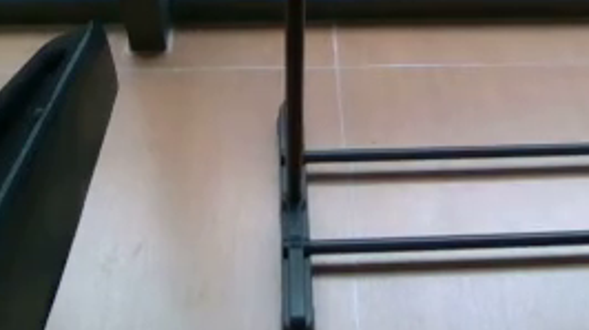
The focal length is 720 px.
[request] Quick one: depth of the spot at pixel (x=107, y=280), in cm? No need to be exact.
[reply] 96 cm
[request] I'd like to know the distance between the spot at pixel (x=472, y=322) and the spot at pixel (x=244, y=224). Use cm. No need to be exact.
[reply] 33 cm
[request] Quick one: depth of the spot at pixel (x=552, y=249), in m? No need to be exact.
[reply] 0.98 m
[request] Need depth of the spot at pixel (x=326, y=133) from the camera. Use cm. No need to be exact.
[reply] 112 cm
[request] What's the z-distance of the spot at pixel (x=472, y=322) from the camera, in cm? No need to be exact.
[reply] 91 cm
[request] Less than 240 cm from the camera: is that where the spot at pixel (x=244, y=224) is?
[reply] yes
